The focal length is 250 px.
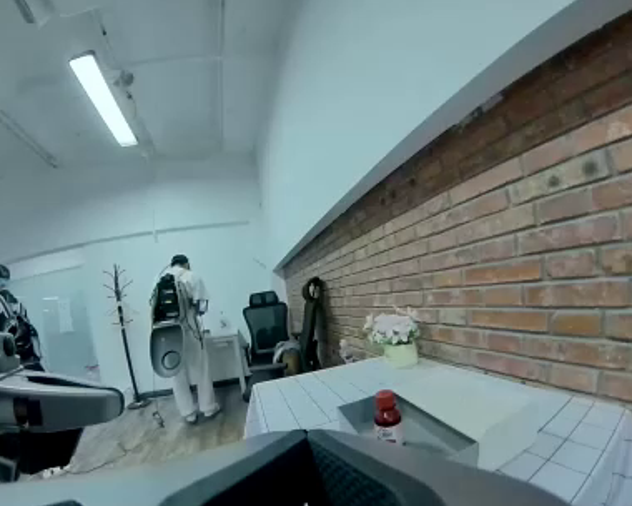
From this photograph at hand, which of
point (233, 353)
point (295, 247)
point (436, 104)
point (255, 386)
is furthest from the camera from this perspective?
point (233, 353)

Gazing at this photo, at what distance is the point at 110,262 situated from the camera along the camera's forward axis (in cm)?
280.3

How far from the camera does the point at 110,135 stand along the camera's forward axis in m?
2.62

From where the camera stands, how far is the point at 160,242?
3.03 meters

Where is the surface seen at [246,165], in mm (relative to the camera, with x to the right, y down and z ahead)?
(-962, -1266, 3541)

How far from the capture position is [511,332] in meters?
0.52

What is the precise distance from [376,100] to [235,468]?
3.172ft

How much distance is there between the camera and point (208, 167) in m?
3.41

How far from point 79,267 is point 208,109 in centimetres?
267.8

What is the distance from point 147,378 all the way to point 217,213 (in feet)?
7.85

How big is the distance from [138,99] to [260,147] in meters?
1.49

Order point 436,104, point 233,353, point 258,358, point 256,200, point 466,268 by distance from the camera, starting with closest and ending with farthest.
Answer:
1. point 436,104
2. point 466,268
3. point 258,358
4. point 233,353
5. point 256,200

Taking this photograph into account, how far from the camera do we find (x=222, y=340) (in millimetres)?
2623

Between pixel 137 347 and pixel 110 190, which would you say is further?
pixel 110 190

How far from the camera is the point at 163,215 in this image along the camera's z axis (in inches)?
122.47

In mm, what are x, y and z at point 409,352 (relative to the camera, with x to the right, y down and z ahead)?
(315, 315, 758)

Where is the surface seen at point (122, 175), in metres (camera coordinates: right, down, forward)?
(-2.700, -1.227, 3.070)

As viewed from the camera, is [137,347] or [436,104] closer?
[436,104]

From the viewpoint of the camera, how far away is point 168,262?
300.5cm

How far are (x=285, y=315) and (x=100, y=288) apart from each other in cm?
254.0

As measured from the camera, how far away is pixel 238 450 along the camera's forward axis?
0.07 meters

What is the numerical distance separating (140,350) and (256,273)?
6.118 feet

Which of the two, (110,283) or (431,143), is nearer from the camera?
(431,143)
